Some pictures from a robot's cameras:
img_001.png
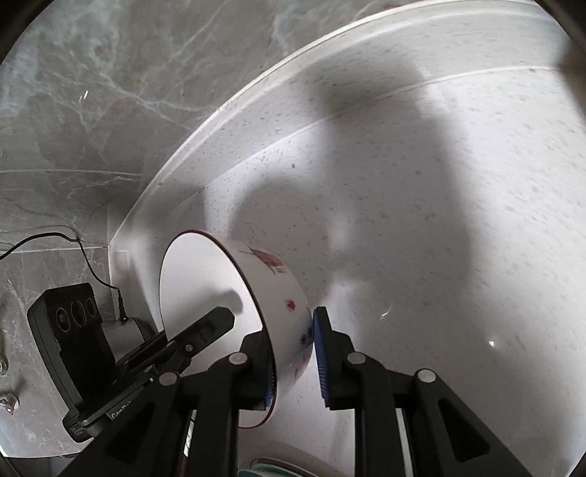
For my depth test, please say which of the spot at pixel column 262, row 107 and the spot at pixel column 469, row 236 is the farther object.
the spot at pixel column 262, row 107
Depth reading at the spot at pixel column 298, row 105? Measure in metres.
0.156 m
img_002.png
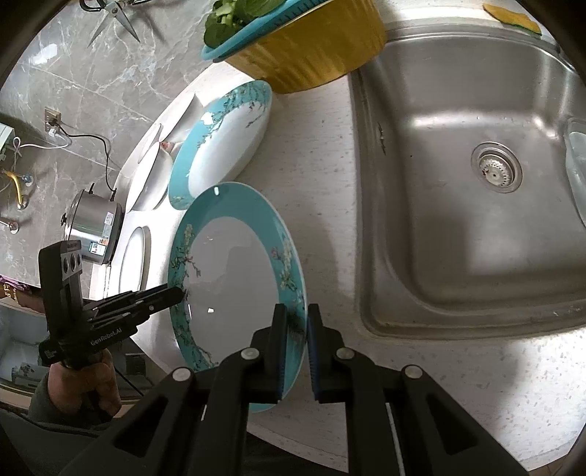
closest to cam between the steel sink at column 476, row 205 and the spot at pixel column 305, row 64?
the spot at pixel column 305, row 64
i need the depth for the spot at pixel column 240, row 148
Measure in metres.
0.244 m
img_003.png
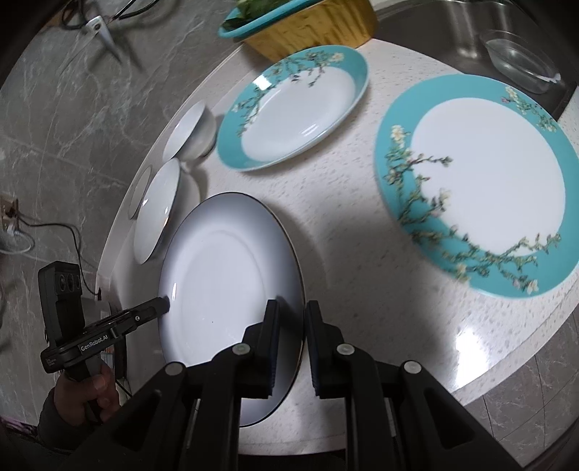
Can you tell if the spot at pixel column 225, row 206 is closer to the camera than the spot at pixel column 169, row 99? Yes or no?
yes
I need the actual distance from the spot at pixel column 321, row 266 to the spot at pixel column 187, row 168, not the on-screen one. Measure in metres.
0.325 m
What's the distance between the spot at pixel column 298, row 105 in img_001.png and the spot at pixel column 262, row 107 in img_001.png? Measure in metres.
0.027 m
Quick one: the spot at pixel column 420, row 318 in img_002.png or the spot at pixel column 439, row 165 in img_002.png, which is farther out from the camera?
the spot at pixel column 439, row 165 in img_002.png
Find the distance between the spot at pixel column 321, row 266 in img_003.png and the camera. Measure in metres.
0.165 m
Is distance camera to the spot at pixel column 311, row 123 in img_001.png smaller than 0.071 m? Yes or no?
no
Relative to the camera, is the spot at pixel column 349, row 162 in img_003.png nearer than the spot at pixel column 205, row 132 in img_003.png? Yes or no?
yes
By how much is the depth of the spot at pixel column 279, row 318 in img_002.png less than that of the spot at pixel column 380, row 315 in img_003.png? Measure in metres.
0.034 m
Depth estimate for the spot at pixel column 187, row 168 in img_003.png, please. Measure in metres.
0.353 m
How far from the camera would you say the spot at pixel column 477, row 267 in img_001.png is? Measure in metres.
0.105 m
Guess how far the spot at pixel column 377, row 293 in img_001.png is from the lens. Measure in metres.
0.142 m
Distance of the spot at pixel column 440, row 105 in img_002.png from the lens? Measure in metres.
0.274 m
